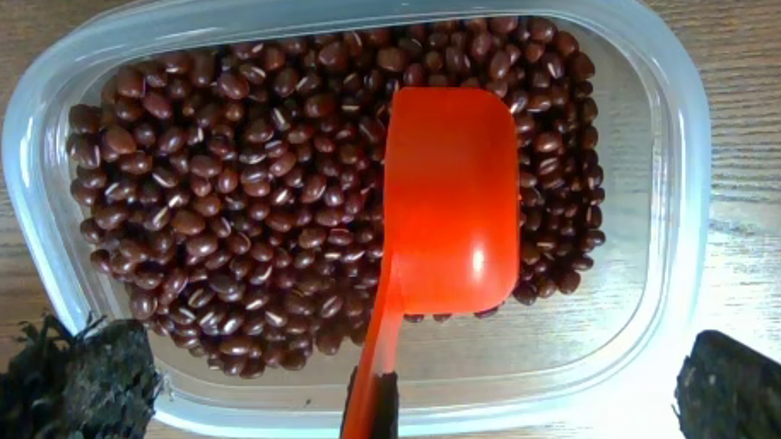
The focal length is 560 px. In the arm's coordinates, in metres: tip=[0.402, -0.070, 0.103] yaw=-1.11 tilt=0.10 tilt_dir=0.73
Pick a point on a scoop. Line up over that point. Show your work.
Scoop: pixel (450, 265)
Going straight down, the gripper lands at: (428, 258)
Error right in the image ≈ 0.004 m
Error up in the image ≈ -0.002 m
Image right, in the arm's axes = (cos(yaw), sin(yaw)) = (cos(-1.11), sin(-1.11)) = (0.445, -0.896)
Image up, in the arm's axes = (-sin(yaw), cos(yaw)) = (0.896, 0.445)
Move = error right * image right + error up * image up = 0.004 * (0.445, -0.896) + (-0.002) * (0.896, 0.445) = (0.000, -0.004) m
Goal = tip + move = (0.402, -0.070) + (0.000, -0.004) = (0.402, -0.074) m
Length of the move = sqrt(0.000^2 + (-0.004)^2) = 0.004 m
Lined up before moving (within 0.02 m)? 0.004 < 0.02, so yes
